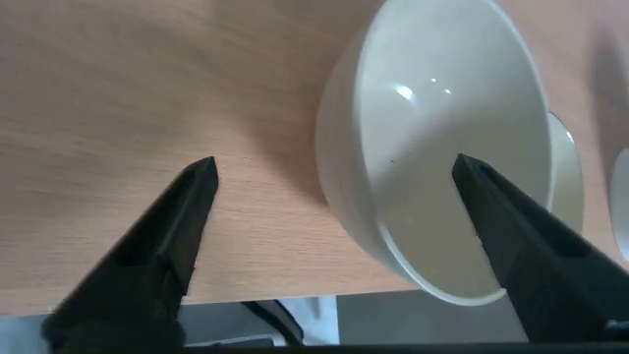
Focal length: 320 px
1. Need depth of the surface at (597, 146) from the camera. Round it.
16 inches
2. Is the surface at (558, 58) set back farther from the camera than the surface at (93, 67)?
yes
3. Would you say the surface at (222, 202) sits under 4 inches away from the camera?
no
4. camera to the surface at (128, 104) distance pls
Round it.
5 inches
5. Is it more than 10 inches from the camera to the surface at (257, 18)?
no
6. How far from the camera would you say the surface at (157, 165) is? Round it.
5 inches
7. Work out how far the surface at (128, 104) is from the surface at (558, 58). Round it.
17 inches
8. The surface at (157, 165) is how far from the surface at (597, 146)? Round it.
20 inches
